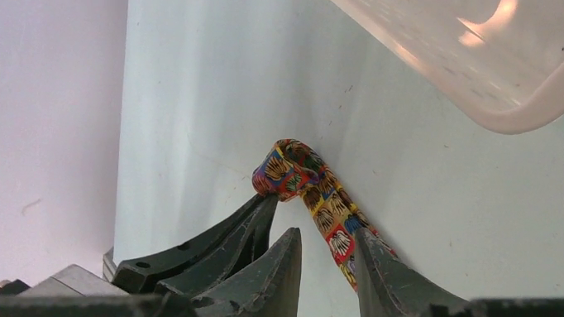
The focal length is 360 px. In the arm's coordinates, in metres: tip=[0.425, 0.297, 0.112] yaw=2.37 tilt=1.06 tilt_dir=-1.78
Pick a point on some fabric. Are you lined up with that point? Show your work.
Fabric: at (294, 175)
Spot straight below the gripper: (441, 213)
Error right in the image ≈ -0.101 m
Error up in the image ≈ 0.025 m
Image right, in the arm's axes = (cos(yaw), sin(yaw)) = (cos(2.37), sin(2.37)) = (-0.717, 0.697)
Image up, in the arm's axes = (-sin(yaw), cos(yaw)) = (-0.697, -0.717)
Move = error right × image right + error up × image up = -0.101 × (-0.717, 0.697) + 0.025 × (-0.697, -0.717) = (0.055, -0.088) m
New position = tip + move = (0.425, 0.297) + (0.055, -0.088) = (0.480, 0.209) m
Length of the move = √(0.055² + (-0.088)²) = 0.104 m
Lined up (within 0.02 m)? 0.104 ≥ 0.02, so no
